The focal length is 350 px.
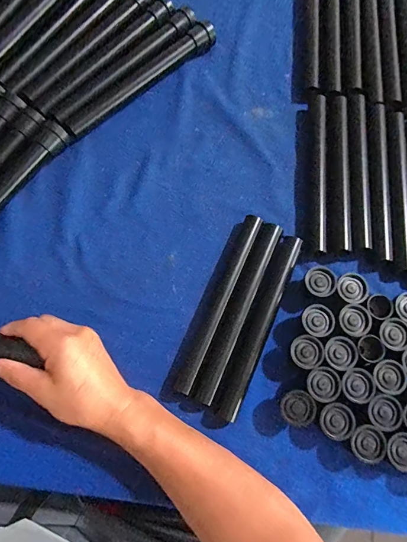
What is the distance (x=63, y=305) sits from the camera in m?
0.404

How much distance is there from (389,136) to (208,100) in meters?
0.247

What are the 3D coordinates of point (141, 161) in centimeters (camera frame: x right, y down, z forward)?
(-8.2, -14.4, 45.6)

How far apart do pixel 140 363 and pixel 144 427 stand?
8.9 cm

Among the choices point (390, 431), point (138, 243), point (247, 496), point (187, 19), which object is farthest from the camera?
point (187, 19)

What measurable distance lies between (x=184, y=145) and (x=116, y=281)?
8.06 inches

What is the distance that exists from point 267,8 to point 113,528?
76.0 centimetres

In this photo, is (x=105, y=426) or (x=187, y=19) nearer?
(x=105, y=426)

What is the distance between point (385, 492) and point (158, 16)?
65.6 cm

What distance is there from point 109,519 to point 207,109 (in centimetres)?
55.5

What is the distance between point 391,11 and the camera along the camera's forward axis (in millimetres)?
508

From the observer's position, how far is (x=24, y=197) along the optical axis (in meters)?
0.427

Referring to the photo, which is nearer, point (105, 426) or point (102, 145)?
point (105, 426)

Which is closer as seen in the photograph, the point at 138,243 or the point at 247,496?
the point at 247,496

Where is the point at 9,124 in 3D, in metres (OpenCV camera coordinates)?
(-0.246, -0.186, 0.439)

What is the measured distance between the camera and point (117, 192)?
443mm

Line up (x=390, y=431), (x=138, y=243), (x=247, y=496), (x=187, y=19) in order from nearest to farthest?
(x=247, y=496), (x=390, y=431), (x=138, y=243), (x=187, y=19)

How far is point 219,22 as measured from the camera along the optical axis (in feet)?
1.702

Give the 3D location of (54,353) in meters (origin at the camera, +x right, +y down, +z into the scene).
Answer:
(-0.133, 0.074, 0.308)

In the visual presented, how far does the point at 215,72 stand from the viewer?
1.622 feet

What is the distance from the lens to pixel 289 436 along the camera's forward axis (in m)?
0.375

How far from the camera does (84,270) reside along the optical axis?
1.360 ft

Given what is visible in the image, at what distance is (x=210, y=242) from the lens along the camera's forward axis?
1.420 ft
